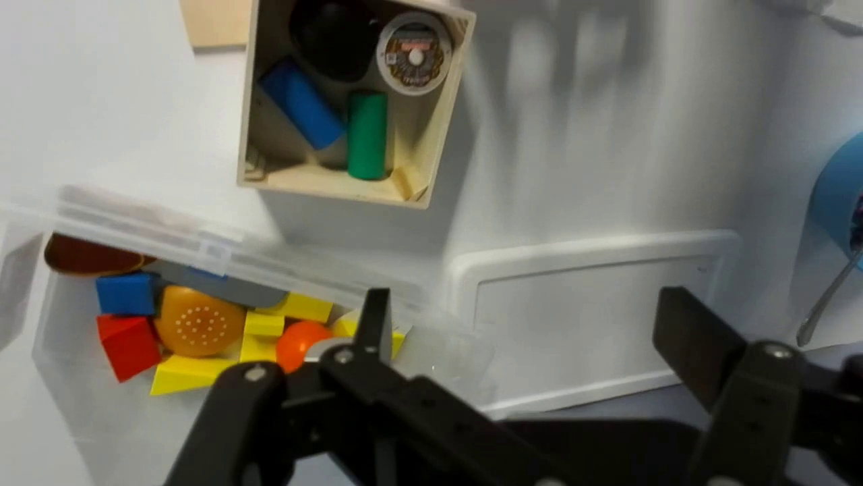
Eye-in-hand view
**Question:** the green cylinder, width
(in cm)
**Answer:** I'd put it at 2.8 centimetres.

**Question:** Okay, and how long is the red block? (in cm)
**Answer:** Probably 4.7 centimetres.

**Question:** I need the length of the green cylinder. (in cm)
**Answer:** It's about 6.4 centimetres long.

